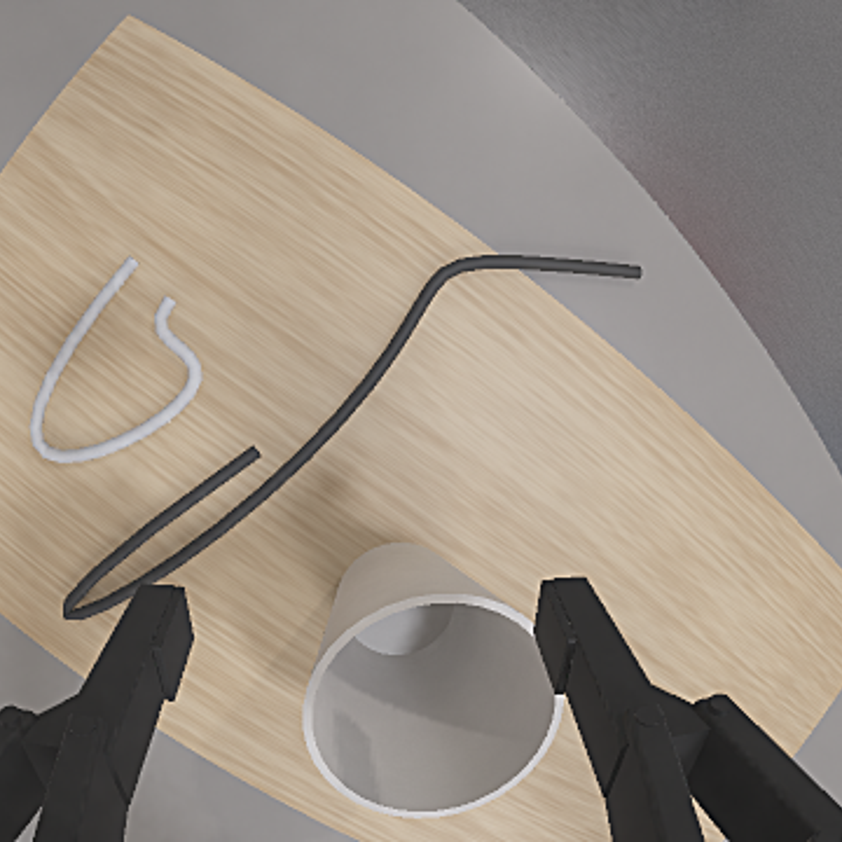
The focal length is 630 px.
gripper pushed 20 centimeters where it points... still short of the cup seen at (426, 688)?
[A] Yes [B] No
[B] No
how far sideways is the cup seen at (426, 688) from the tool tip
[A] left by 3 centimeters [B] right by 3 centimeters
[B] right by 3 centimeters
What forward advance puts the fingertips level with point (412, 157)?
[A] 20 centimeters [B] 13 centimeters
[A] 20 centimeters
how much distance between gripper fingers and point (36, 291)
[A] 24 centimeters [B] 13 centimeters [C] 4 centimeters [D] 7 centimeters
[A] 24 centimeters
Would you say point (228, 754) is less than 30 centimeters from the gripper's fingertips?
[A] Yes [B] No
[A] Yes
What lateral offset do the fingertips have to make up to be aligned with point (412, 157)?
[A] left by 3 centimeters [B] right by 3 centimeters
[B] right by 3 centimeters
